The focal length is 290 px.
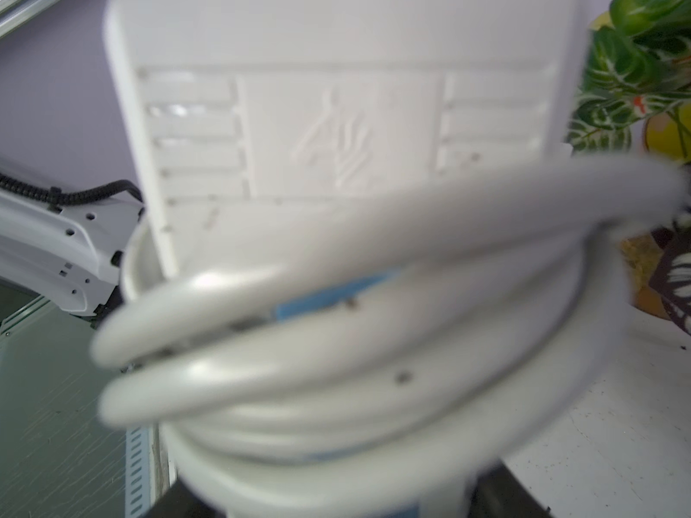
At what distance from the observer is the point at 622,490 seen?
0.889 feet

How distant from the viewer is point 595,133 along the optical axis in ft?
0.699

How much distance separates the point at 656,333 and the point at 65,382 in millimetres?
913

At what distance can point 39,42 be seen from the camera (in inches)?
17.14

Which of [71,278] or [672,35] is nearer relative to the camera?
[672,35]

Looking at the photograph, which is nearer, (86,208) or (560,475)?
(86,208)

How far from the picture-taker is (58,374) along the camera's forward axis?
1.865 ft

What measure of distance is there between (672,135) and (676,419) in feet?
0.797

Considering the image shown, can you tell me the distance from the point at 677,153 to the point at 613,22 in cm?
11.4

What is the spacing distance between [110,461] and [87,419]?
0.345 ft

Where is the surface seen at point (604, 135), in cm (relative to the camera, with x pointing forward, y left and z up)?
(21.4, -18.9, 8.4)

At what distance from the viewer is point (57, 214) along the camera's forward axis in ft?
0.791

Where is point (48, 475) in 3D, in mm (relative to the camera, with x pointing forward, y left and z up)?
(462, 474, -323)

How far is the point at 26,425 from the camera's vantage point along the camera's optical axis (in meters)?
0.529

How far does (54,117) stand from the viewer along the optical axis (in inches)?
19.86

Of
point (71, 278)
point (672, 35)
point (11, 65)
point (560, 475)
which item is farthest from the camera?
point (11, 65)

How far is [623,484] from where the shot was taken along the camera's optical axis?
273 mm

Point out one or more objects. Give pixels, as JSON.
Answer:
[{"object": "power strip", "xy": [335, 112]}, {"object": "pale grey-white cord", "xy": [335, 373]}]
